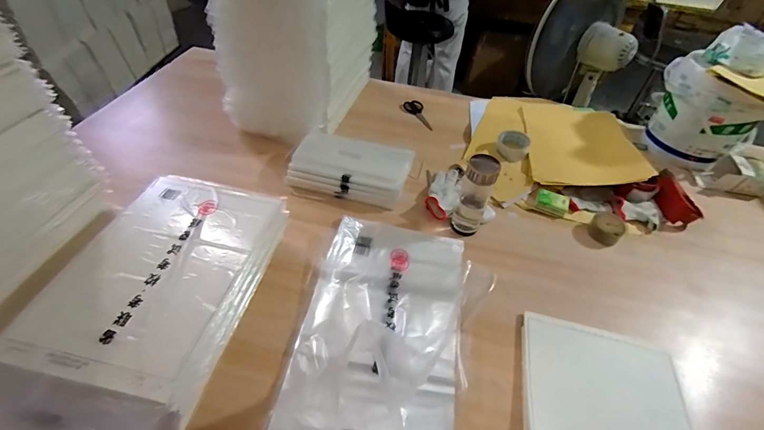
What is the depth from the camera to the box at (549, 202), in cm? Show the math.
Opposite edges: (535, 198), (568, 209)
Actual size across the line of sight: about 9.1 cm
Size in the image = sqrt((568 - 535)^2 + (209 - 198)^2) = 35 px
Focal length: about 360 px
Distance = focal length * actual size / size in the image = 360 * 9.1 / 35 = 93.6 cm
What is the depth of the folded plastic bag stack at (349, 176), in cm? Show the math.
Opposite edges: (292, 153), (405, 181)
Actual size across the line of sight: about 29.9 cm
Size in the image = sqrt((405 - 292)^2 + (181 - 153)^2) = 116 px
Distance = focal length * actual size / size in the image = 360 * 29.9 / 116 = 92.8 cm
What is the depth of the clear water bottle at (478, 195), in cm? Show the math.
Opposite edges: (488, 154), (460, 235)
Actual size across the line of sight: about 19.1 cm
Size in the image = sqrt((488 - 460)^2 + (235 - 154)^2) = 86 px
Distance = focal length * actual size / size in the image = 360 * 19.1 / 86 = 80.0 cm
